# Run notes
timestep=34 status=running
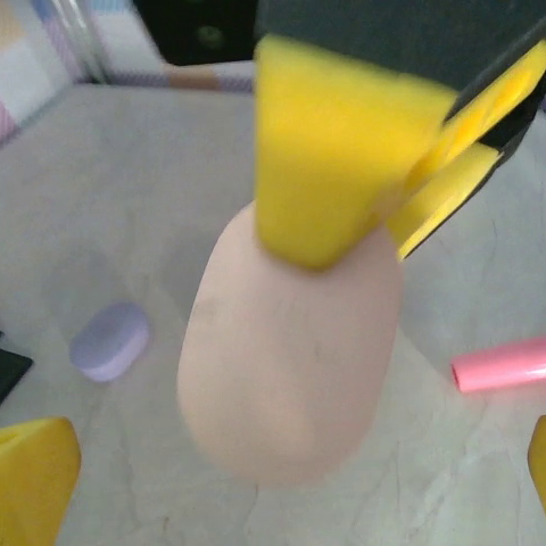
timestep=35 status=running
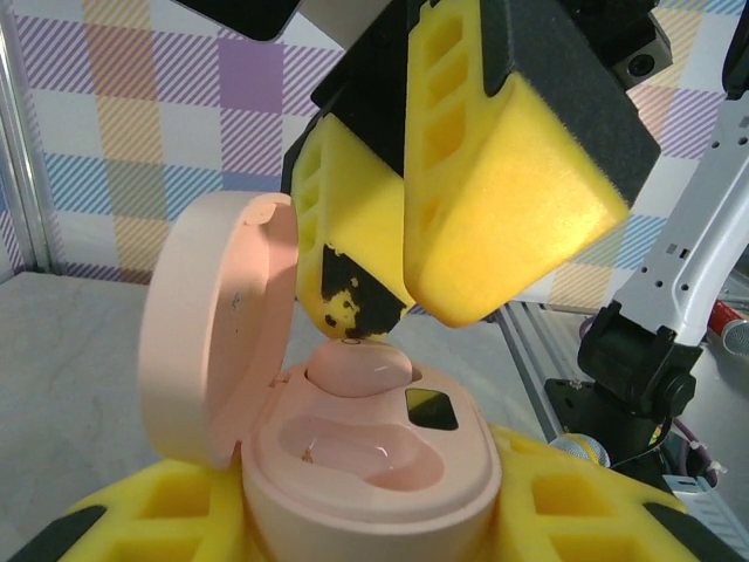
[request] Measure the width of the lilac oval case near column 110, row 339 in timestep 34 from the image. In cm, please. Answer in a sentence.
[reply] From the image, the width of the lilac oval case near column 110, row 339 in timestep 34 is estimated at 5.8 cm.
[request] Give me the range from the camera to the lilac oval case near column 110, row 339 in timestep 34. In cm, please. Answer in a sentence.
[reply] Along the camera's viewing axis, the lilac oval case near column 110, row 339 in timestep 34 is 31.4 cm out.
